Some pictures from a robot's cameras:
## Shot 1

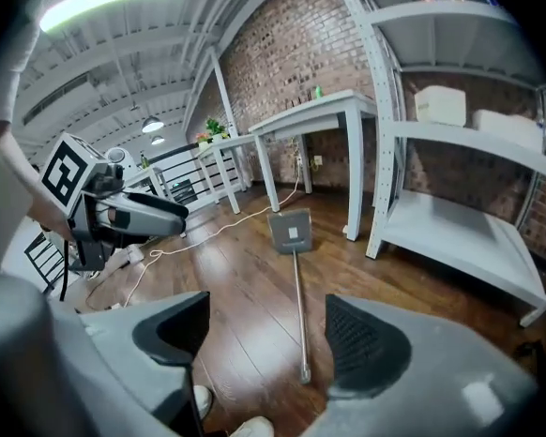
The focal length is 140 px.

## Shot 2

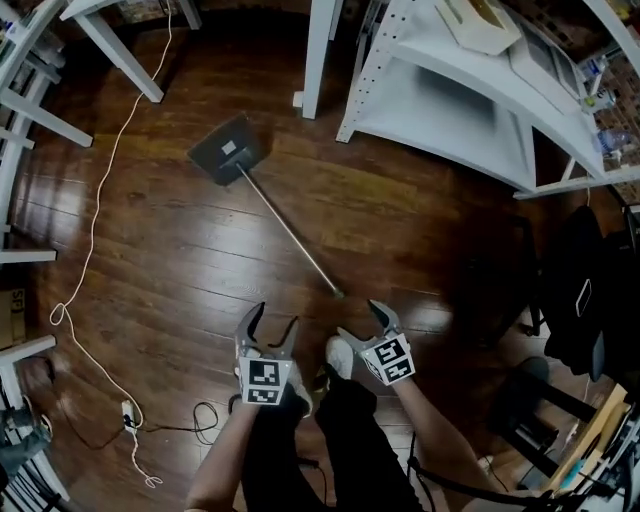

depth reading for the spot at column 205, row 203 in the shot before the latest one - 2.184 m
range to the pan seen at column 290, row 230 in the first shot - 0.820 m
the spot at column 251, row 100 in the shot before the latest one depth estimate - 1.595 m
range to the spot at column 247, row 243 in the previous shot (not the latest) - 0.987 m
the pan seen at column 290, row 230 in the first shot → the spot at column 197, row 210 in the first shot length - 1.761 m
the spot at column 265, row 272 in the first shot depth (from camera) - 0.712 m
